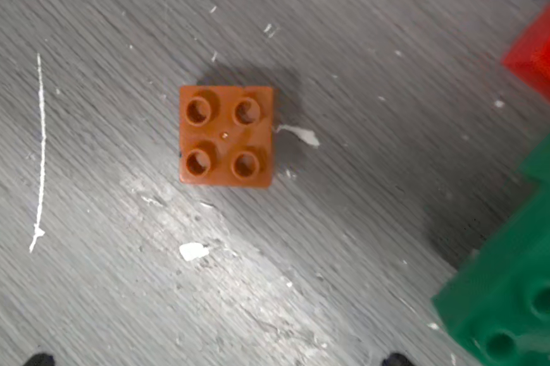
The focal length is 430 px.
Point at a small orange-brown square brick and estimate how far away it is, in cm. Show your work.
Location: (223, 113)
Endpoints: (225, 185), (226, 86)
Span in pixels = sqrt((226 - 225)**2 + (185 - 86)**2) = 99 px
True span ~ 3.0 cm
Depth = focal length * true span / span in pixels = 430 * 3.0 / 99 = 13.0 cm
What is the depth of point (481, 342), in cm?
10.8
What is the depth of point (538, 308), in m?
0.10
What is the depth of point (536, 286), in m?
0.10
